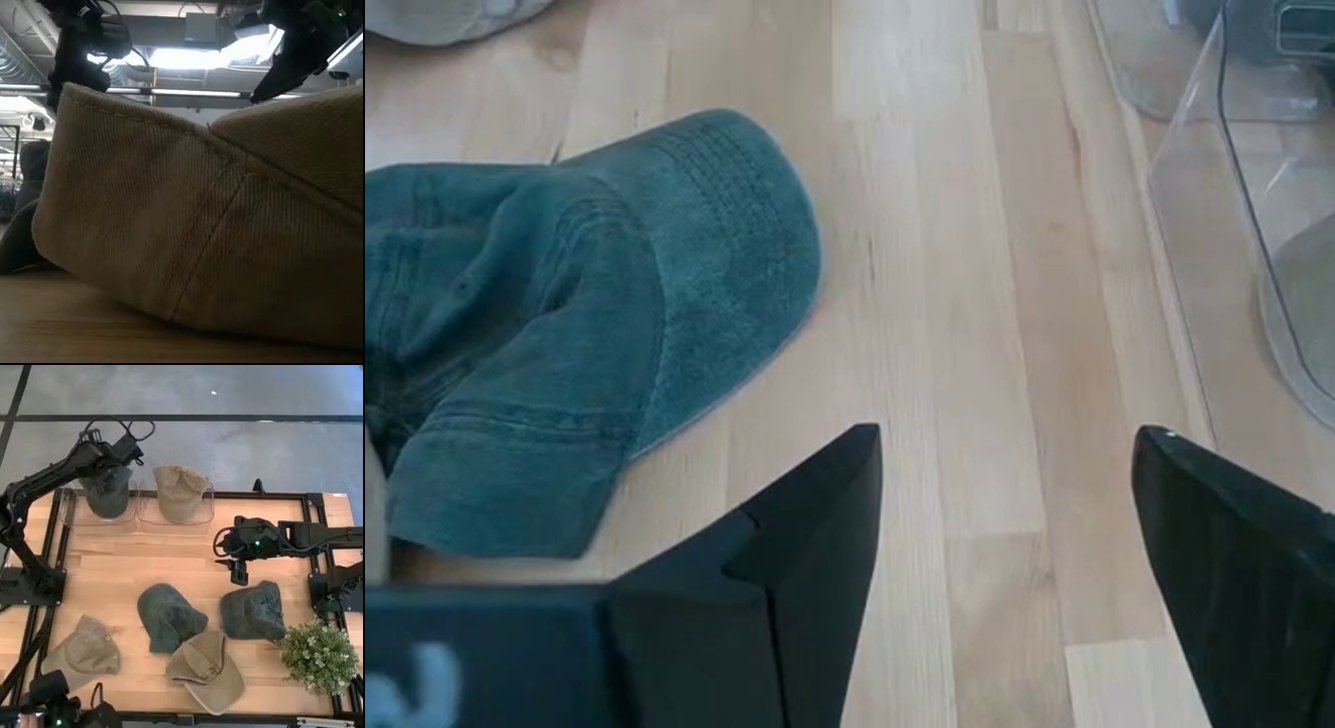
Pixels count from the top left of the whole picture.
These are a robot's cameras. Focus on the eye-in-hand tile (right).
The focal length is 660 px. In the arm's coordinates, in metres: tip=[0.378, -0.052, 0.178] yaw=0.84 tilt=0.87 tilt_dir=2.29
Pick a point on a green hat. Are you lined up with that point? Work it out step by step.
Green hat: at (559, 304)
Where the gripper would land, going straight down: (904, 622)
Gap right in the image ≈ -0.148 m
Gap up in the image ≈ 0.113 m
Image right, in the arm's axes = (cos(yaw), sin(yaw)) = (cos(0.84), sin(0.84)) = (0.667, 0.745)
Image up, in the arm's axes = (-sin(yaw), cos(yaw)) = (-0.745, 0.667)
Move = gap right × image right + gap up × image up = -0.148 × (0.667, 0.745) + 0.113 × (-0.745, 0.667) = (-0.183, -0.035) m
Target = tip + move = (0.378, -0.052) + (-0.183, -0.035) = (0.195, -0.087) m
Length of the move = √((-0.183)² + (-0.035)²) = 0.186 m
Lined up (within 0.02 m)? 0.186 ≥ 0.02, so no
